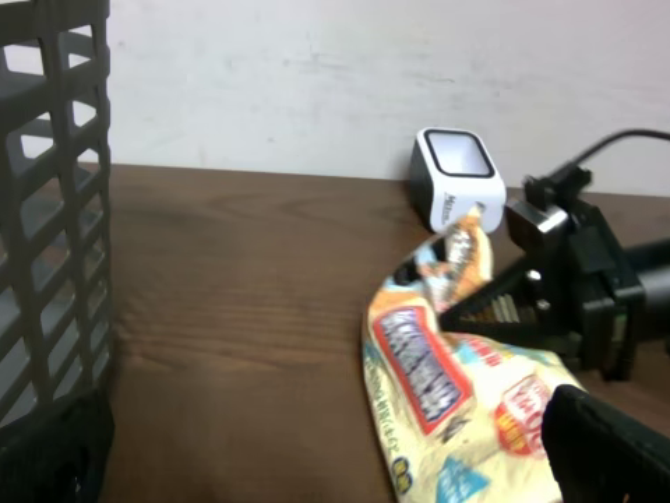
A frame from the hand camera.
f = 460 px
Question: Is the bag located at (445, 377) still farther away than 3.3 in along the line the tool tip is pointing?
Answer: Yes

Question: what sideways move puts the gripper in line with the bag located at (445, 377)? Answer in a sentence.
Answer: The lateral shift required before the jaws line up with the bag located at (445, 377) is 2.7 in right.

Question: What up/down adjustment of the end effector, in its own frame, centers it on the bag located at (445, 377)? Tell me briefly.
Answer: Move 4.0 in down.

